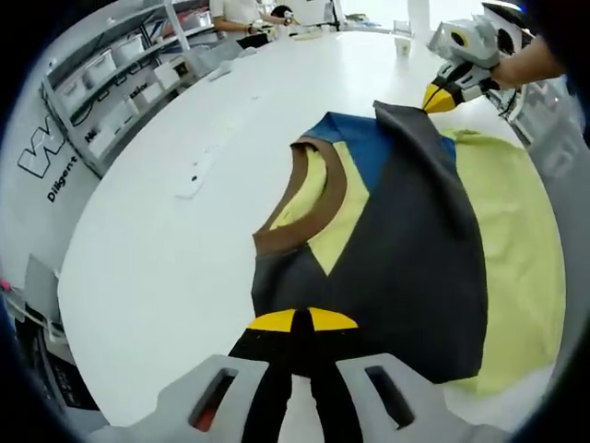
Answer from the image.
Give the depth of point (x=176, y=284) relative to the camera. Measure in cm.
I'd estimate 16.6 cm.
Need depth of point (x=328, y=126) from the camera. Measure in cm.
It's roughly 22.8 cm from the lens.
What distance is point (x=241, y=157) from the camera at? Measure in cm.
Somewhere near 24.5 cm.
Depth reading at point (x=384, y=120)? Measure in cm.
Point (x=384, y=120) sits about 20.4 cm away.
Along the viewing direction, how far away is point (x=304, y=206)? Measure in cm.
Roughly 17.3 cm from the viewpoint.
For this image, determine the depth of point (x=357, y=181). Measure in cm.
Somewhere near 18.4 cm.
